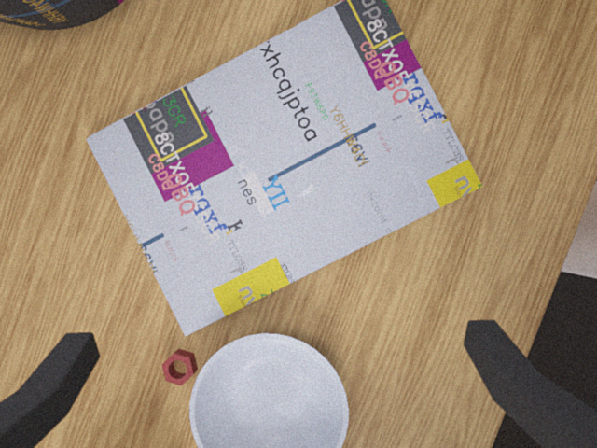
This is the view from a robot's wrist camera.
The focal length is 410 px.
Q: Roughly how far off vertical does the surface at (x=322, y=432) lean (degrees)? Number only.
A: 39
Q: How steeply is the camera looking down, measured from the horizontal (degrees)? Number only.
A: 87
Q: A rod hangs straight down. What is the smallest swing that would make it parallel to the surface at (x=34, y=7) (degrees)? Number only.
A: 12
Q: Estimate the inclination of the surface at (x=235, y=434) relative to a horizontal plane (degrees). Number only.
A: 43
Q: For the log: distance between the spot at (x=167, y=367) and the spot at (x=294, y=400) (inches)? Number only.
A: 3.4
